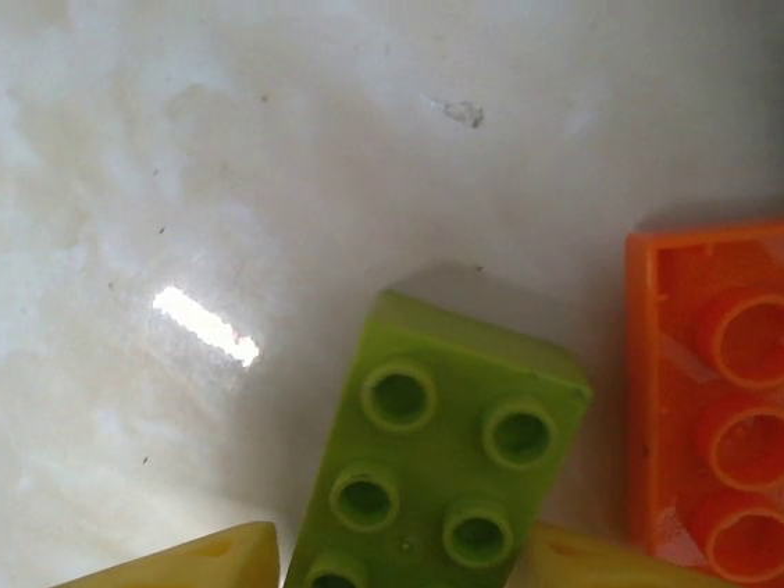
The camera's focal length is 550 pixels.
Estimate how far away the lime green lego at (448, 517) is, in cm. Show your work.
Physical size ≈ 3.1 cm
Edge pixels: (319, 475), (521, 541)
Size in pixels = √((521 − 319)² + (541 − 475)²) = 213 px
Depth = focal length × physical size / size in pixels = 550 × 3.1 / 213 = 8.0 cm
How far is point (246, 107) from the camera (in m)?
0.083
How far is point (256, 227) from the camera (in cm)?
8.8
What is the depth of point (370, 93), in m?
0.081
